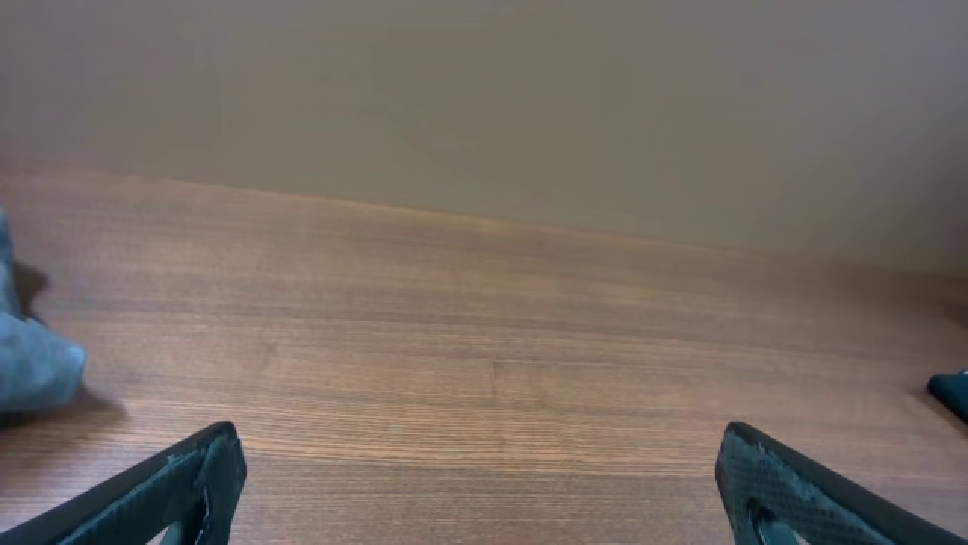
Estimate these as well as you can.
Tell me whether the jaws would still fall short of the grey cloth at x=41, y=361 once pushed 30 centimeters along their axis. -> no
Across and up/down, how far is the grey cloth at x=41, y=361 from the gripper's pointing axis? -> 22.8 centimeters left, then 7.9 centimeters down
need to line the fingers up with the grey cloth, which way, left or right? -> left
